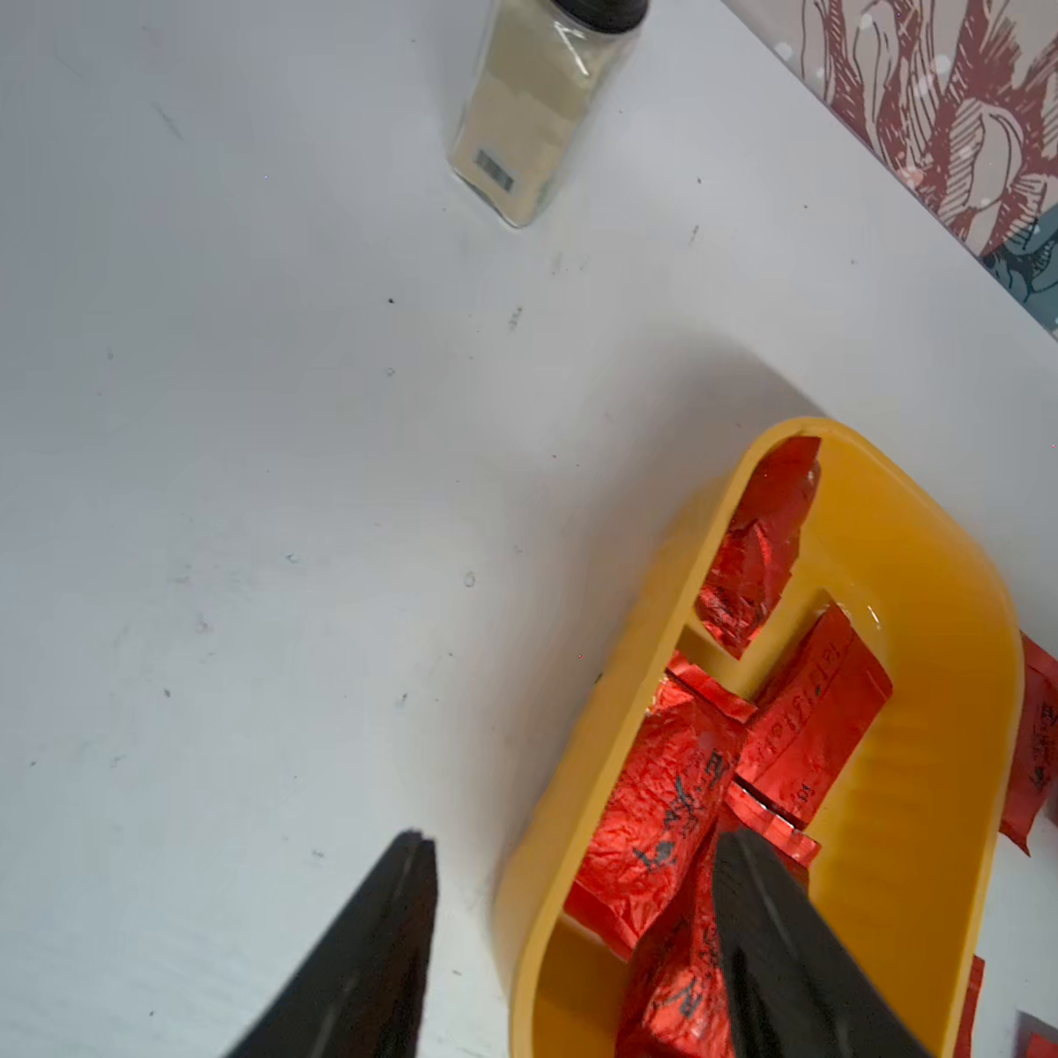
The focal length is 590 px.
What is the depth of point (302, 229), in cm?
23.2
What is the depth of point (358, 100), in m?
0.250
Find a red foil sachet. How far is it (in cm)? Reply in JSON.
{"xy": [745, 582], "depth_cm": 22.7}
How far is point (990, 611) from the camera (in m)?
0.267
